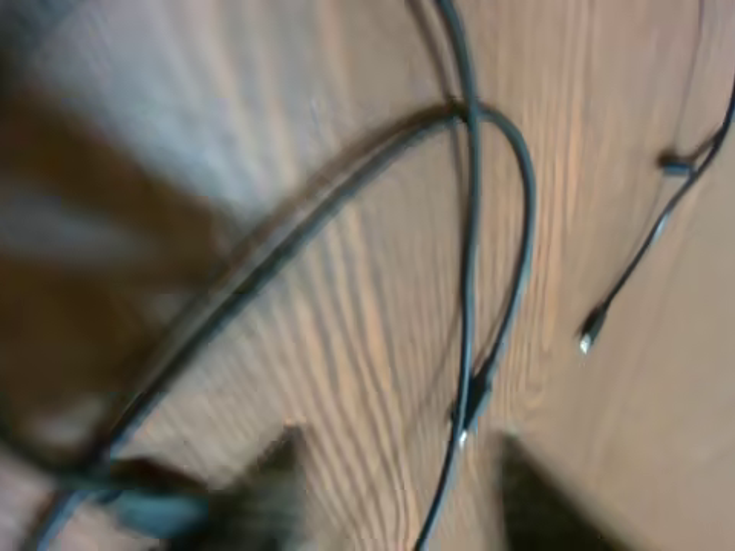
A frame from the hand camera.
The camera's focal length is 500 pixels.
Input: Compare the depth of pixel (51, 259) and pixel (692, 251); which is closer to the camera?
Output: pixel (51, 259)
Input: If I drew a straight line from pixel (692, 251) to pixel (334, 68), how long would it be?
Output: approximately 0.483 m
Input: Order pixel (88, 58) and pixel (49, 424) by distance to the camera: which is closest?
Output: pixel (88, 58)
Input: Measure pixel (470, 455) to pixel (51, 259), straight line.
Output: approximately 0.241 m
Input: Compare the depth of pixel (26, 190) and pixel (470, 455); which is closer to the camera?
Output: pixel (26, 190)
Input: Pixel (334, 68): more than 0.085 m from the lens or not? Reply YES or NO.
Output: YES
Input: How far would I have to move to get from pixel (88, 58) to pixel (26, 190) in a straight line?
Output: approximately 0.022 m
